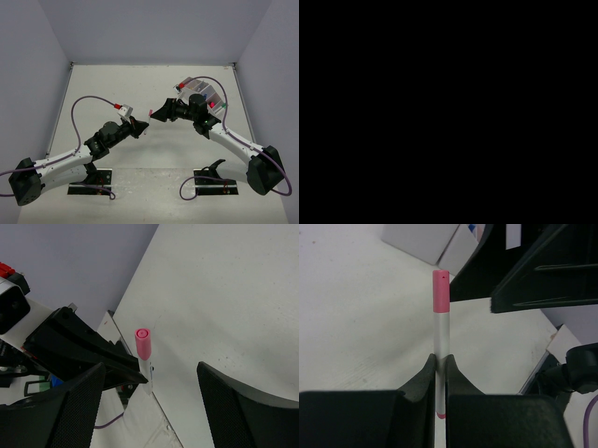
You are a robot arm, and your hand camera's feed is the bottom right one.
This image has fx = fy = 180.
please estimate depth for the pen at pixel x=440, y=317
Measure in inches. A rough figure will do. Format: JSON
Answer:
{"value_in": 5}
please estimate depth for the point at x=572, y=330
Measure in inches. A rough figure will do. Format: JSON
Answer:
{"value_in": 26}
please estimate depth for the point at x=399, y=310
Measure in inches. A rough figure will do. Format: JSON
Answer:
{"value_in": 14}
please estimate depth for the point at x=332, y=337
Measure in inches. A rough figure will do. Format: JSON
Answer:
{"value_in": 11}
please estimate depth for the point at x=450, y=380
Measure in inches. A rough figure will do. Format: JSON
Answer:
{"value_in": 3}
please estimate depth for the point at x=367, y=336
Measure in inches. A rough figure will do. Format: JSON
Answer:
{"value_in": 12}
